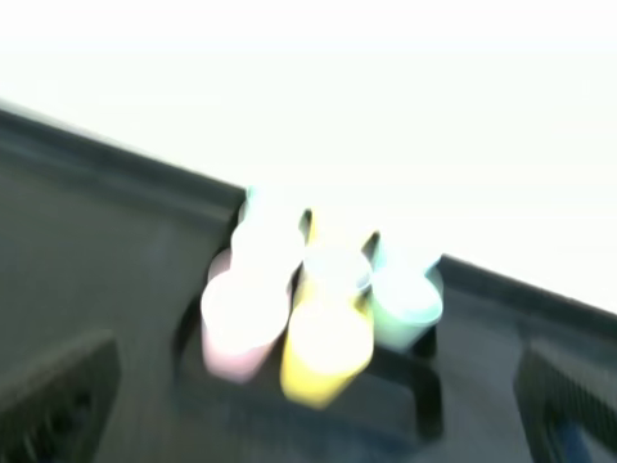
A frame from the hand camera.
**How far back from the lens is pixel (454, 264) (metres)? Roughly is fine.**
roughly 0.57 m

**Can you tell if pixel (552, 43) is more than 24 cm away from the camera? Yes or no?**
yes

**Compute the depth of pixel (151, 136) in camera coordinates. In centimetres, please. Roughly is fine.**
roughly 54 cm

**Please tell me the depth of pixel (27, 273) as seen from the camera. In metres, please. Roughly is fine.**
roughly 0.42 m

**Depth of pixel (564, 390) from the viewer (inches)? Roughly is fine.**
roughly 3 in

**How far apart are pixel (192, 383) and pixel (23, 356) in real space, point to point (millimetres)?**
roughly 148 mm

